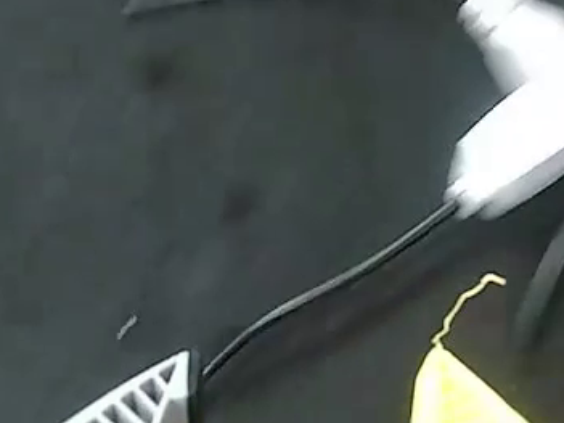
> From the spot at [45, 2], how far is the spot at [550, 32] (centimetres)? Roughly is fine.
17 centimetres
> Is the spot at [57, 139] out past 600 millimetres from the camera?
No
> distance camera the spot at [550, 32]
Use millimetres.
219 millimetres
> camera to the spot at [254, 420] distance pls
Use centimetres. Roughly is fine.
19 centimetres
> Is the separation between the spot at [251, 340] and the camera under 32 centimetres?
Yes
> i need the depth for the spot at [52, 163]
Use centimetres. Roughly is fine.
23 centimetres
